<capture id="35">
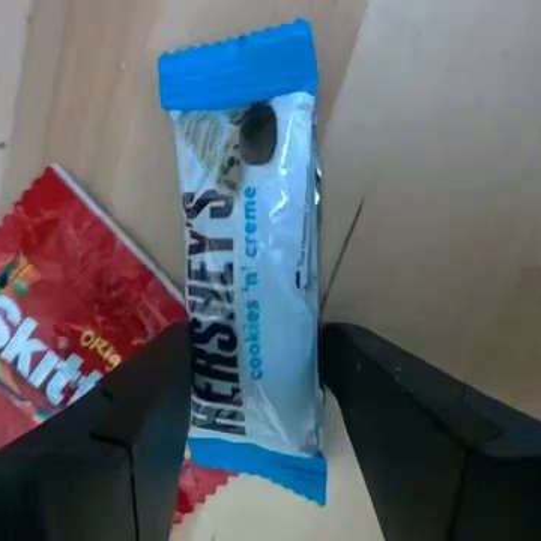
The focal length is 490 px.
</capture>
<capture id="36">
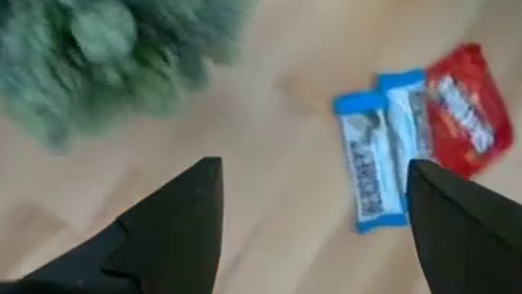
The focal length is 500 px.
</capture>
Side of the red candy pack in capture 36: right.
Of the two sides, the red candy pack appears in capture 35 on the left.
